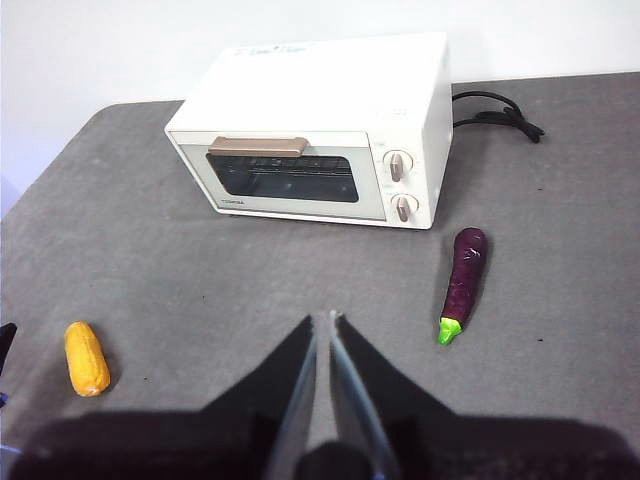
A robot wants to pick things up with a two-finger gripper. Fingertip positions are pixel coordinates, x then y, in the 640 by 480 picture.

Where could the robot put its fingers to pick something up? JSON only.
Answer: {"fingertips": [[442, 284], [486, 292]]}

